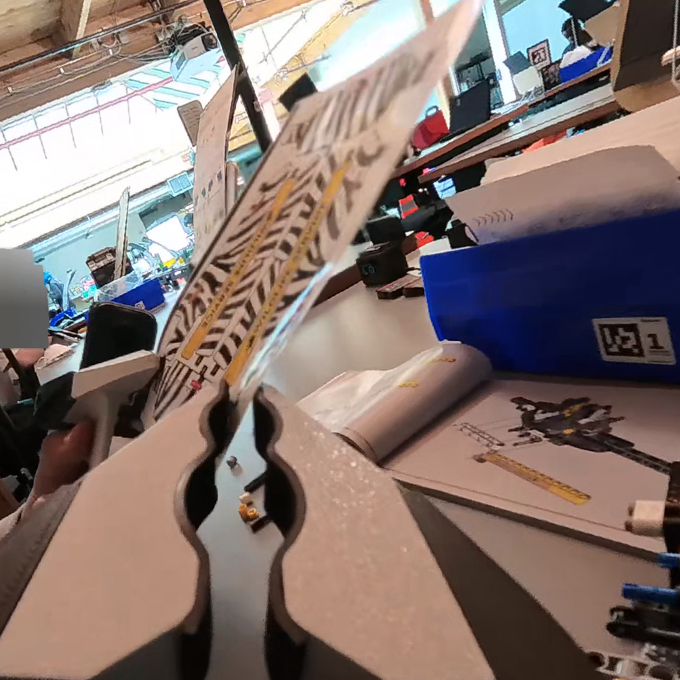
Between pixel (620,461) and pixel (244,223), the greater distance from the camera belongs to pixel (620,461).
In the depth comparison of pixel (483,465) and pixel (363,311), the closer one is pixel (483,465).
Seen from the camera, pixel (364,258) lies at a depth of 90.1cm.
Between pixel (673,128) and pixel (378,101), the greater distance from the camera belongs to pixel (673,128).
